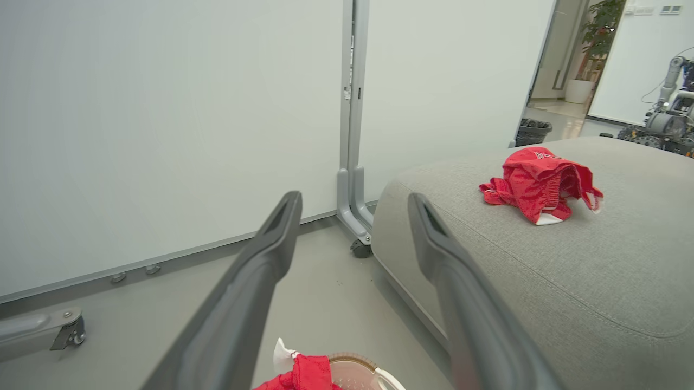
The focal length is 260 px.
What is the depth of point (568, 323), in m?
0.320
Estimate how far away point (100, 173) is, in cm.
56.4
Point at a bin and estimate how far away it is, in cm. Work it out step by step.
Pixel: (534, 130)
Edge pixels: (517, 131), (545, 137)
Apparent size = sqrt((545 - 517)^2 + (137 - 131)^2) = 29 px
True size: about 14.9 cm
Distance from the camera = focal length * true size / apparent size = 260 * 14.9 / 29 = 133.6 cm
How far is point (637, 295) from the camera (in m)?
0.305
